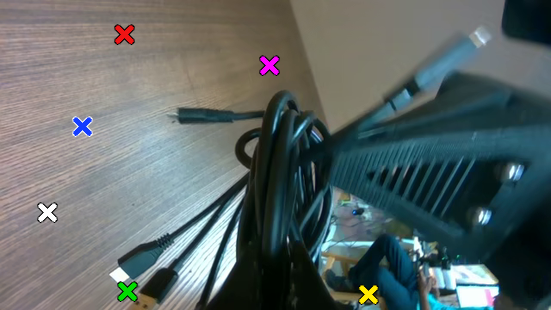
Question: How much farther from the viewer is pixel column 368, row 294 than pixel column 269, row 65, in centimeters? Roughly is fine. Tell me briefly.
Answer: Looks like 102 cm.

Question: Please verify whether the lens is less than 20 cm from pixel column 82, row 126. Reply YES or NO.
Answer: NO

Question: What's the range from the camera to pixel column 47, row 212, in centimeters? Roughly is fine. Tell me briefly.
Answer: Maybe 26 cm.

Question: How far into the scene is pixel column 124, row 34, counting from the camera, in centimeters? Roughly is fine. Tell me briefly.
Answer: Somewhere near 34 cm.

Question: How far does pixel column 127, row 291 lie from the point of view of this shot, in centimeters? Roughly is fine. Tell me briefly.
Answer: About 31 cm.

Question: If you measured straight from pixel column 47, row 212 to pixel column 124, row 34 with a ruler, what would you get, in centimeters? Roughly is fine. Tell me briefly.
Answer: About 22 cm.

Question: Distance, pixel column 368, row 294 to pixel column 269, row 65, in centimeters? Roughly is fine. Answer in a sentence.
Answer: My estimate is 155 cm.

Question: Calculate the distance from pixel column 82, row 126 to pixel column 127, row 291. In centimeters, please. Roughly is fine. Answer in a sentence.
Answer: I get 19 cm.

